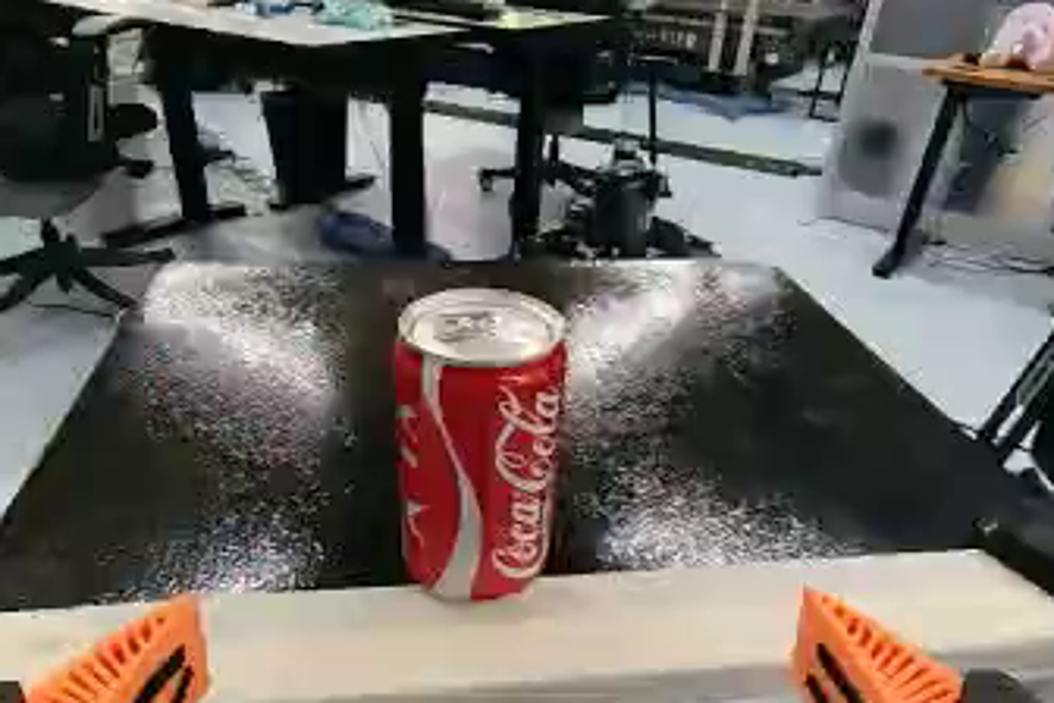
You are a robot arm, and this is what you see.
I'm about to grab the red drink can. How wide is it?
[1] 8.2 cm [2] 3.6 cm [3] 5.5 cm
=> 3
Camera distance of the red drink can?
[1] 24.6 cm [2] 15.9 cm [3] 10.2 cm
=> 1
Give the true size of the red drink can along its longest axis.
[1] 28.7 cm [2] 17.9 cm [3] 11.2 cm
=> 3
